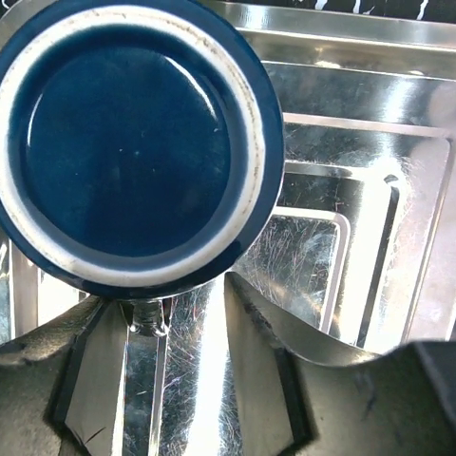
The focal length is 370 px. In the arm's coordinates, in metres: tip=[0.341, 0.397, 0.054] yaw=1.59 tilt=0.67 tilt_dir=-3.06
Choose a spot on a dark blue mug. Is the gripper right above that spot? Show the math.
Dark blue mug: pixel (131, 142)
Spot straight below the gripper: (180, 254)
Error right in the picture: about -0.008 m
Error up in the picture: about 0.052 m
Picture right, in the arm's axes = (cos(yaw), sin(yaw)) = (cos(1.59), sin(1.59)) = (-0.019, 1.000)
Picture up, in the arm's axes = (-sin(yaw), cos(yaw)) = (-1.000, -0.019)
Move = error right * picture right + error up * picture up = -0.008 * (-0.019, 1.000) + 0.052 * (-1.000, -0.019) = (-0.052, -0.009) m
Target = tip + move = (0.341, 0.397) + (-0.052, -0.009) = (0.289, 0.388) m
Length of the move = sqrt((-0.052)^2 + (-0.009)^2) = 0.053 m
Lined up (within 0.02 m)? 0.053 >= 0.02, so no
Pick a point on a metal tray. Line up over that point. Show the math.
Metal tray: pixel (363, 251)
Spot straight below the gripper: (180, 254)
Error right in the picture: about 0.092 m
Error up in the picture: about 0.002 m
Picture right, in the arm's axes = (cos(yaw), sin(yaw)) = (cos(1.59), sin(1.59)) = (-0.019, 1.000)
Picture up, in the arm's axes = (-sin(yaw), cos(yaw)) = (-1.000, -0.019)
Move = error right * picture right + error up * picture up = 0.092 * (-0.019, 1.000) + 0.002 * (-1.000, -0.019) = (-0.004, 0.092) m
Target = tip + move = (0.341, 0.397) + (-0.004, 0.092) = (0.337, 0.489) m
Length of the move = sqrt((-0.004)^2 + 0.092^2) = 0.092 m
Lined up already (within 0.02 m)? 0.092 >= 0.02, so no
